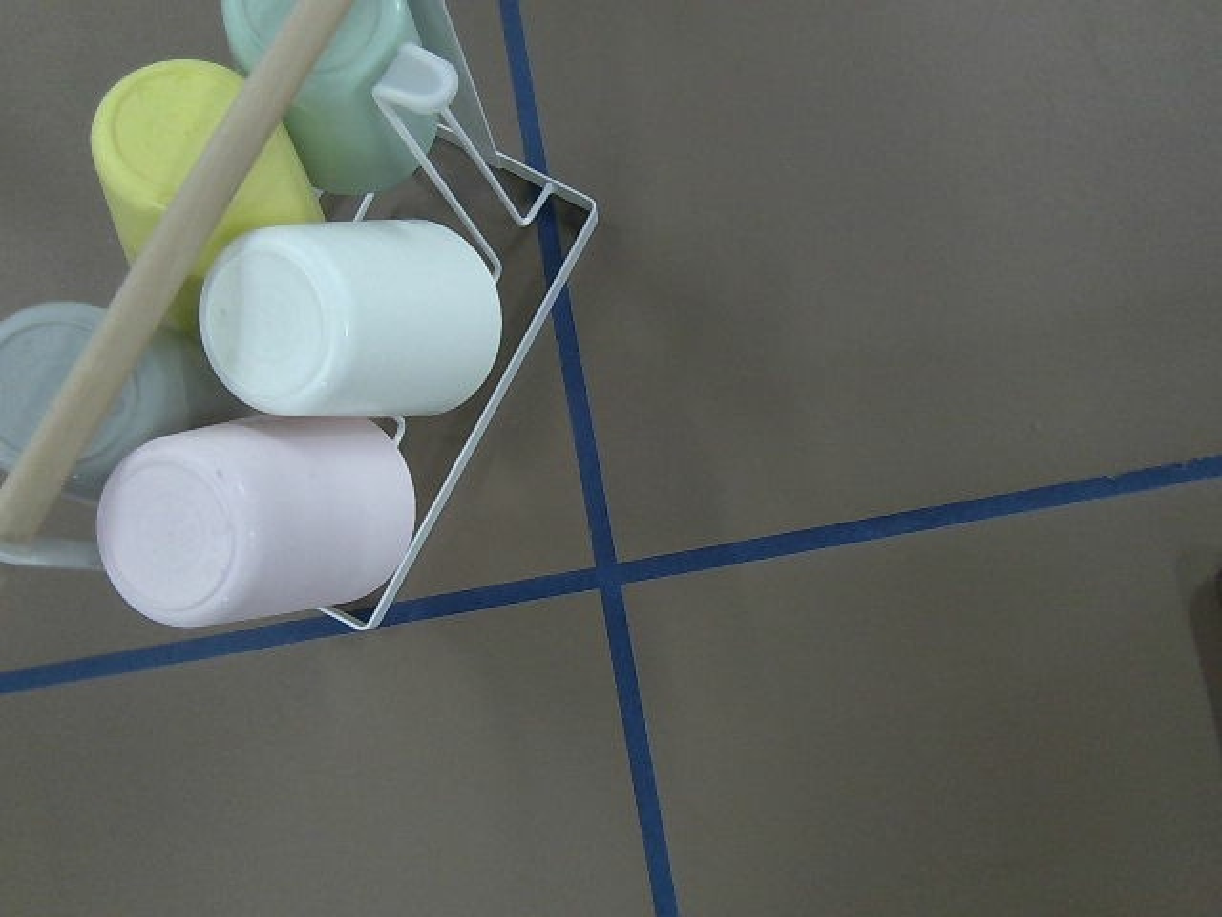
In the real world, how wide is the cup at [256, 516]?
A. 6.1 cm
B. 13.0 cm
A
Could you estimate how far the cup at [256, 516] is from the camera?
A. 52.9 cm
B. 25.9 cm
B
